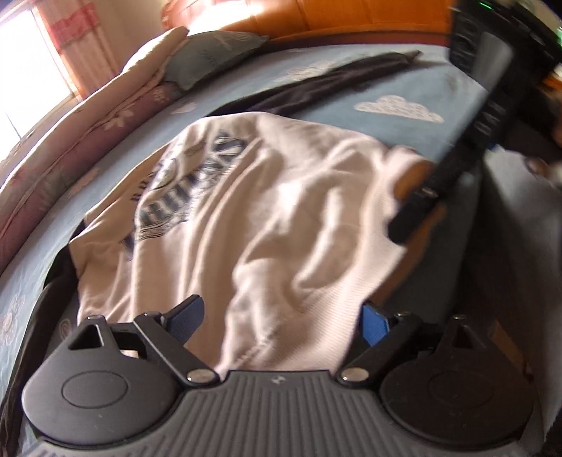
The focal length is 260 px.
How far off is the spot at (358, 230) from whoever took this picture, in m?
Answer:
0.196
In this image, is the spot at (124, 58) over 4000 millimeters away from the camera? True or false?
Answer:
false
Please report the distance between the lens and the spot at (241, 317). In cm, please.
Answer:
17.1
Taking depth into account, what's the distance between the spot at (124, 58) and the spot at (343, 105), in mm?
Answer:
2526
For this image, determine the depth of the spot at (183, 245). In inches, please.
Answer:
10.3
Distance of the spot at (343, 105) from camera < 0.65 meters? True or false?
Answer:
true
